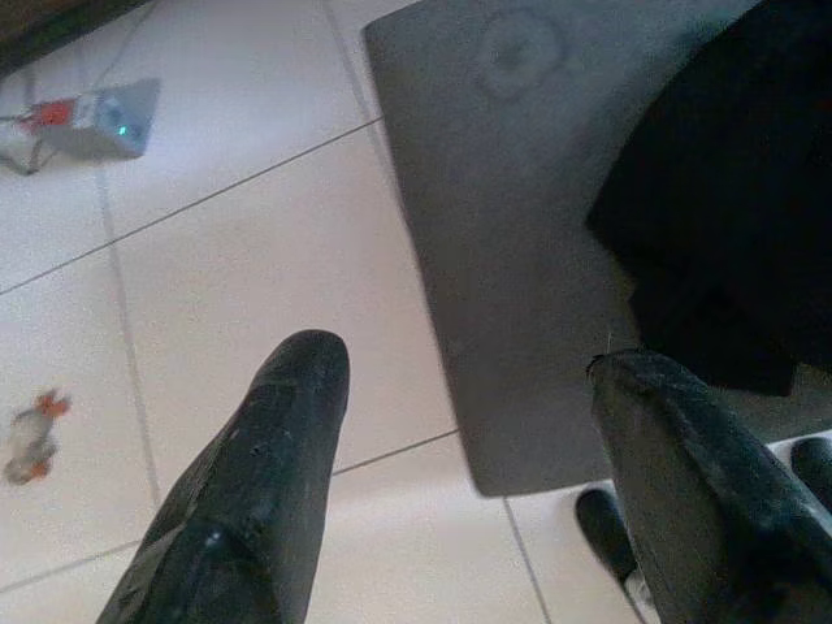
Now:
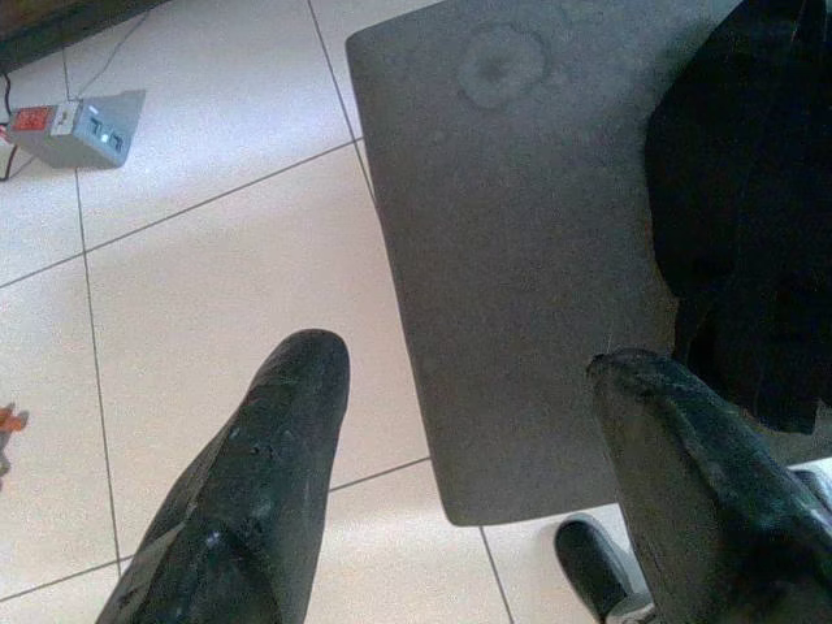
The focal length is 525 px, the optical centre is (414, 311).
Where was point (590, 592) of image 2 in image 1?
[610, 556]
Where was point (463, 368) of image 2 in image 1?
[487, 351]
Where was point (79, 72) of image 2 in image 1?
[95, 62]
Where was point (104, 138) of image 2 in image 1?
[123, 130]
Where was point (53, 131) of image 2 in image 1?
[75, 125]
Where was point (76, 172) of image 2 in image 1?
[98, 164]
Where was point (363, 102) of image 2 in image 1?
[381, 92]
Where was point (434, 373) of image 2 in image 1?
[460, 356]
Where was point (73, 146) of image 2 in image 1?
[94, 138]
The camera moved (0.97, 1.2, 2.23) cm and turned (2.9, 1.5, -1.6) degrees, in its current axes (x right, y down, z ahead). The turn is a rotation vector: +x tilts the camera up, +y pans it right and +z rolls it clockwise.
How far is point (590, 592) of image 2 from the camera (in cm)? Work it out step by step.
Same point in image 1: (610, 556)
Lens distortion: small
Corrected for the turn = (610, 556) rotated by (-2.9, -1.5, 1.6) degrees = (592, 592)
Shift in x = 592 - 590 = 2 px, too small to triangulate
Depth by eye: about 67.6 cm
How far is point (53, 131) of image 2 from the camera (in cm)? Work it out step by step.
Same point in image 1: (75, 125)
Lens distortion: small
Corrected for the turn = (75, 125) rotated by (-2.9, -1.5, 1.6) degrees = (66, 142)
Shift in x = 66 - 53 = 13 px
Pixels from centre = 66 - 414 = -348 px
Depth = (focal length * move right - pixels from centre * move ahead) / shift = (525 * 0.97 - (-348) * 2.23) / 13 = (509.25 - (-776.04)) / 13 = 1285.29 / 13 = 98.9 cm
